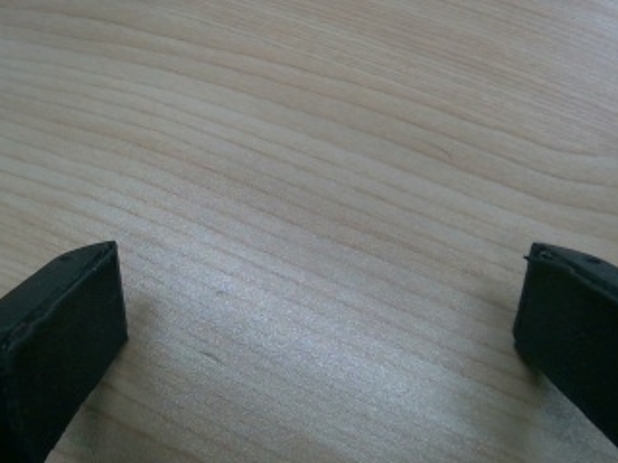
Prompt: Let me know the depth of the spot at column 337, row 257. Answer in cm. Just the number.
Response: 10.7

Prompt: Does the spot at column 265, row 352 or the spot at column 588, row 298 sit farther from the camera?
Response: spot at column 265, row 352

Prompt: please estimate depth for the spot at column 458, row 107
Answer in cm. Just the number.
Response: 13.1

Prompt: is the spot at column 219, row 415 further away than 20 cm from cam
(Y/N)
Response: N

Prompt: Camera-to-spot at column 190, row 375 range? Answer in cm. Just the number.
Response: 9.2

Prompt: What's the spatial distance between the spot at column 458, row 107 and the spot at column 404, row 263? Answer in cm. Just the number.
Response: 5.6

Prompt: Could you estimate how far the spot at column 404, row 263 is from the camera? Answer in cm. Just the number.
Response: 10.7

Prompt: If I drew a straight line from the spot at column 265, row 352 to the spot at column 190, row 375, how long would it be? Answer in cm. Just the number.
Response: 1.7

